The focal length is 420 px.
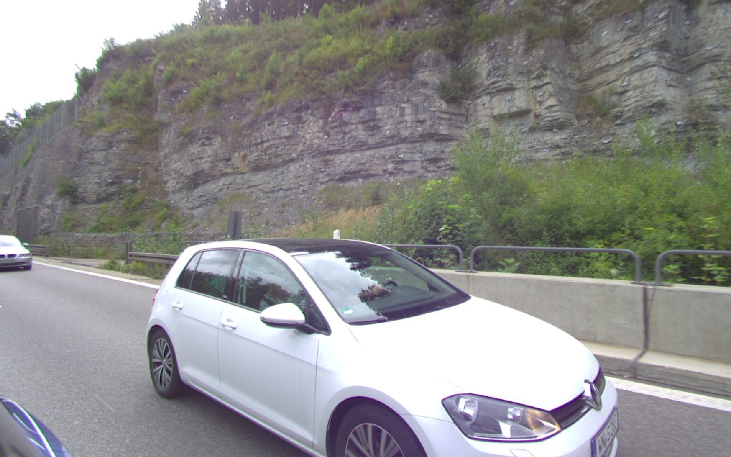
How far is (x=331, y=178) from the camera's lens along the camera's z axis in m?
29.1

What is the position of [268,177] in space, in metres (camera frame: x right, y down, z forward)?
(-7.43, -3.77, 32.11)

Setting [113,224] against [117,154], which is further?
[117,154]

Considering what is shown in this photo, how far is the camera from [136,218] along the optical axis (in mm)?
37102

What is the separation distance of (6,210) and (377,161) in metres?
46.8

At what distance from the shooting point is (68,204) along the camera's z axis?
129 ft

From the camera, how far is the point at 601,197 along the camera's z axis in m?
9.89

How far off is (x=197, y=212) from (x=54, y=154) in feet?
66.4

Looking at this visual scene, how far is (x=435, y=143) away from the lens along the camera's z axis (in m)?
28.3

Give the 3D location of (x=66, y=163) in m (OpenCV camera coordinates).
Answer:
(-28.96, -6.12, 40.82)

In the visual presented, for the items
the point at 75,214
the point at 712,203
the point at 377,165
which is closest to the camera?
the point at 712,203

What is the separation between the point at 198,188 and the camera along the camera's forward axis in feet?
121

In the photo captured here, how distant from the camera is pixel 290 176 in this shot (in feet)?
101

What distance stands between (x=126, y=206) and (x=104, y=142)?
7.33 meters

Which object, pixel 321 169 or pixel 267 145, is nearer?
pixel 321 169

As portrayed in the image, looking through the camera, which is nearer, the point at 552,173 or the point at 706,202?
the point at 706,202

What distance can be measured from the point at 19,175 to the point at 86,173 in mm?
20817

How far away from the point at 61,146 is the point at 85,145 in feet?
7.39

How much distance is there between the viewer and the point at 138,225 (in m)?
36.5

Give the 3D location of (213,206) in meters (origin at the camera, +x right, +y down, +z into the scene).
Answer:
(-12.02, -1.66, 33.21)

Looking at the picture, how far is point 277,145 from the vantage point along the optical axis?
1239 inches

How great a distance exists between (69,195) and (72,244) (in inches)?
508

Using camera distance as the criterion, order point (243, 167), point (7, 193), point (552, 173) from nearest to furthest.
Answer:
point (552, 173), point (243, 167), point (7, 193)
